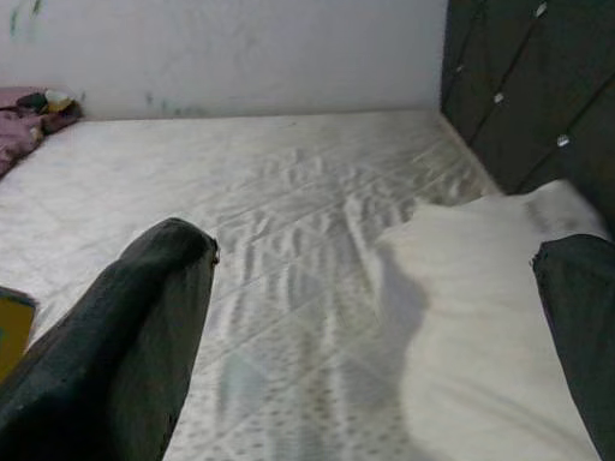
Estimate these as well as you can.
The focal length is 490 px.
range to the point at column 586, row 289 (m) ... 0.083
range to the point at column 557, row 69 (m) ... 0.751
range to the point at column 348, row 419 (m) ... 0.571
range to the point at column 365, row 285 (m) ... 0.777
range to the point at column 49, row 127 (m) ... 1.374
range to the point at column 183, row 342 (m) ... 0.087
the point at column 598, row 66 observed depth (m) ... 0.646
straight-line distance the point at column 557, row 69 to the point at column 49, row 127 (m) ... 1.259
